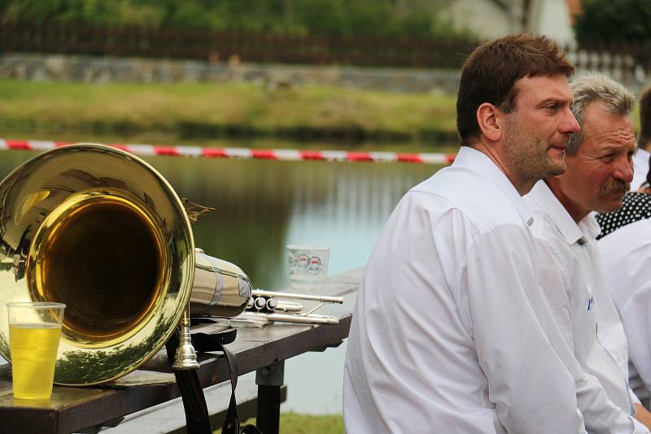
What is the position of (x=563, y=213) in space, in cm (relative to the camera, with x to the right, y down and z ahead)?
(63, -1, 605)

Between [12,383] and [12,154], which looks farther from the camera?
[12,154]

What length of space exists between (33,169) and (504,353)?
983 mm

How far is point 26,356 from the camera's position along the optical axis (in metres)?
4.00

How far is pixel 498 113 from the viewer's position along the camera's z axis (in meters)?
4.95

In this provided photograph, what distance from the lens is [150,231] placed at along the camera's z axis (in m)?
4.46

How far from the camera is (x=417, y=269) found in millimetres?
4492

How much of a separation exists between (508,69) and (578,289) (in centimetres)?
56

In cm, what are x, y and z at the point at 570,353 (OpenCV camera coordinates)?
(50, 28, 465)

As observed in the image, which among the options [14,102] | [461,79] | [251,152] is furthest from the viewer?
[14,102]

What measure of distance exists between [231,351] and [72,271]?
51cm

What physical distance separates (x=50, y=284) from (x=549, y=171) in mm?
1178

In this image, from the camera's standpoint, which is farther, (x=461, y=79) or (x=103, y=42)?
(x=103, y=42)

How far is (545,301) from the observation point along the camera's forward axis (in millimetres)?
4496

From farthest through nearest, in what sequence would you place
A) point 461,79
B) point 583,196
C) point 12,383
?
1. point 583,196
2. point 461,79
3. point 12,383

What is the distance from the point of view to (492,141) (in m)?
4.93

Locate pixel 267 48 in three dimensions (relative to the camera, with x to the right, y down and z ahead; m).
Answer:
(-1.40, -4.06, 54.69)

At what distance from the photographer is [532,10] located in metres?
79.1

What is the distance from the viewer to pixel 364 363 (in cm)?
470

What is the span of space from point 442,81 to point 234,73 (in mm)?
4905

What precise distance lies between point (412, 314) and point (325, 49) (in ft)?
169

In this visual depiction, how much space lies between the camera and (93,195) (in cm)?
449

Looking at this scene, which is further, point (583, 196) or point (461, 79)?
point (583, 196)
